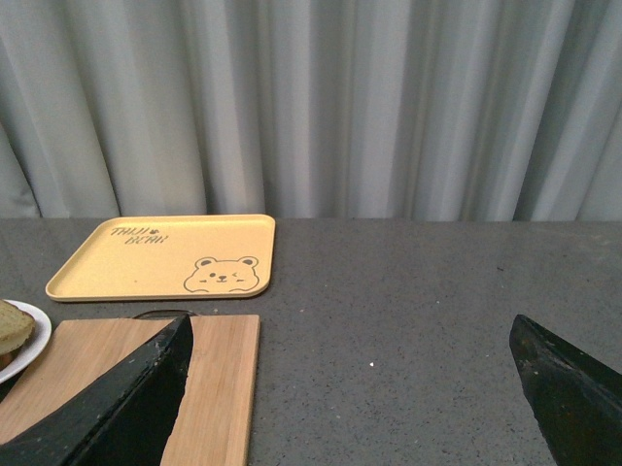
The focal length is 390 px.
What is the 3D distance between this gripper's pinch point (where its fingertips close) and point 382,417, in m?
0.311

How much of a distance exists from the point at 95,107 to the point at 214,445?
584 millimetres

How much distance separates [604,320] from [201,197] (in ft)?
2.151

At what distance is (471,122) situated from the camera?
643mm

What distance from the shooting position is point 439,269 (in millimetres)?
582

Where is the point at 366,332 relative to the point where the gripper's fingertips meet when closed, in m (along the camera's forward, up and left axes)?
(0.366, -0.092, -0.059)

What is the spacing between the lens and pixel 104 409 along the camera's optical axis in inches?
2.61

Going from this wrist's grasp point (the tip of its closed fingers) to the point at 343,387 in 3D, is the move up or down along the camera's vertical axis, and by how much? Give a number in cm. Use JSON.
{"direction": "down", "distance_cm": 13.2}

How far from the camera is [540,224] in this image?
70.9 centimetres

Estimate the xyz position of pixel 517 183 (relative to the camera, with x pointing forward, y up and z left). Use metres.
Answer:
(0.690, 0.097, -0.370)

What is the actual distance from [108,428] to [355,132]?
666 mm

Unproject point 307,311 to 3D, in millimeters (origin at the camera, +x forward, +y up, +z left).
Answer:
(500, -95, 5)

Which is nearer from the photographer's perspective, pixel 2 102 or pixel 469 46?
pixel 469 46

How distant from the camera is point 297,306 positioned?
0.509 meters

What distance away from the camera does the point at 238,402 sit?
0.363 metres

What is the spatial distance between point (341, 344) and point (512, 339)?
364 mm

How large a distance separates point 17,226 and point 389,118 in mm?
705

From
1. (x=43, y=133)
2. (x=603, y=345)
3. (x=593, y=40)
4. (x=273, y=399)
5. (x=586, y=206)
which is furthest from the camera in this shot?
(x=586, y=206)

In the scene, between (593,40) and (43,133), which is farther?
(43,133)

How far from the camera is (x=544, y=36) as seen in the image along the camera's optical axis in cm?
56.7

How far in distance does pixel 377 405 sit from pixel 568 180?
555 mm

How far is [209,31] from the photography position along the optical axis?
0.579 meters

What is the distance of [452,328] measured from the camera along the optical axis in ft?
1.546

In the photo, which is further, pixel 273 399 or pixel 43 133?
pixel 43 133

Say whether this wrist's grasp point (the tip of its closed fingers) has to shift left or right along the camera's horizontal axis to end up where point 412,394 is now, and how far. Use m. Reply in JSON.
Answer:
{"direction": "right", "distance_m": 0.094}

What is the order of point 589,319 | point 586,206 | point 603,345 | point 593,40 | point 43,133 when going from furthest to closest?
point 586,206
point 43,133
point 593,40
point 589,319
point 603,345

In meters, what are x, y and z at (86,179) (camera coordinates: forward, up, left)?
(0.689, 0.105, 0.405)
